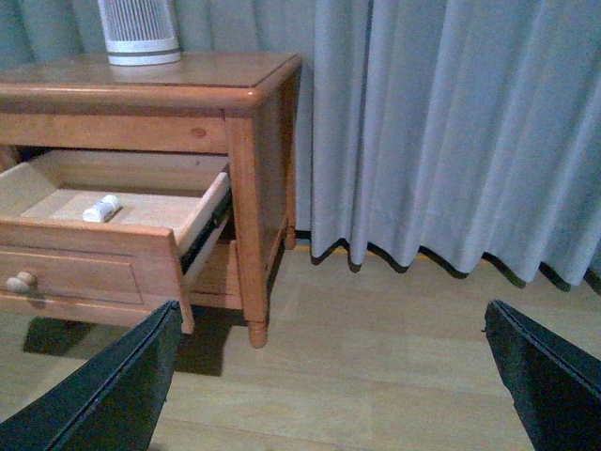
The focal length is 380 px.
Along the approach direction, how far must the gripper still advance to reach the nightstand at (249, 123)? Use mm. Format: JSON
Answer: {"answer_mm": 427}
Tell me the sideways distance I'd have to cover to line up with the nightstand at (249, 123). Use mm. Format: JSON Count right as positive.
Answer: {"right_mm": -78}
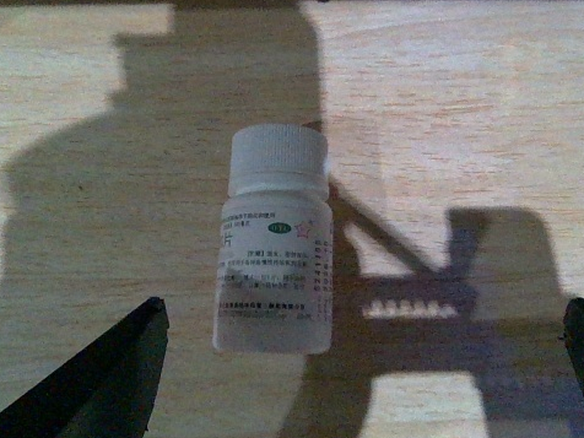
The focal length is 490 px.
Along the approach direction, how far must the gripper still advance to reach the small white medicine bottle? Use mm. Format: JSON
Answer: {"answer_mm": 22}
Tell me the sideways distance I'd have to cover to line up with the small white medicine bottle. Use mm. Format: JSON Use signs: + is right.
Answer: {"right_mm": -19}
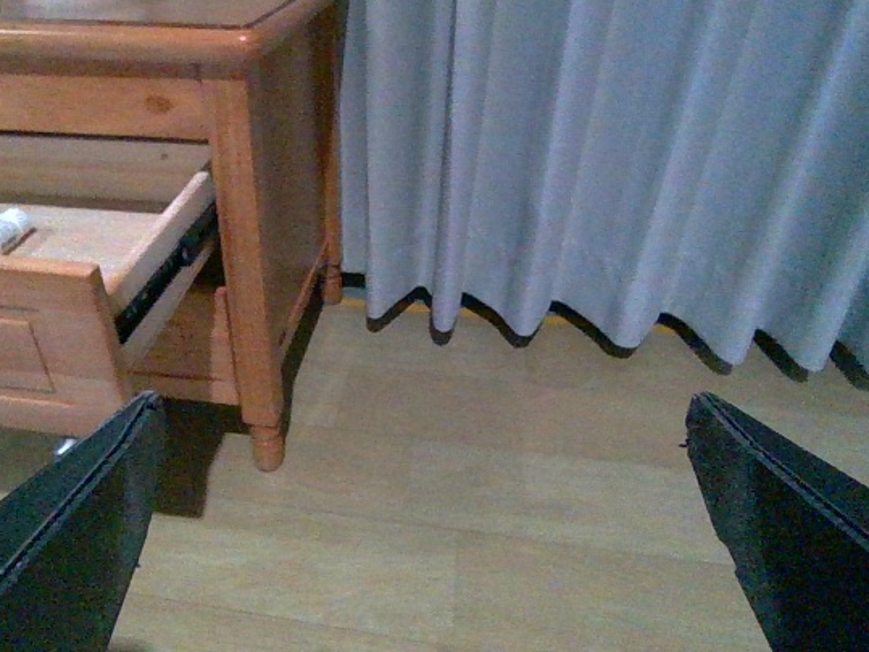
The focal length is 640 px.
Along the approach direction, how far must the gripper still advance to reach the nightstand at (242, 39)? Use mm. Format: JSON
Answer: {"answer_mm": 418}
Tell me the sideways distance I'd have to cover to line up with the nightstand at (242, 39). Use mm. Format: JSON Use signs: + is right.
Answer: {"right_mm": -103}
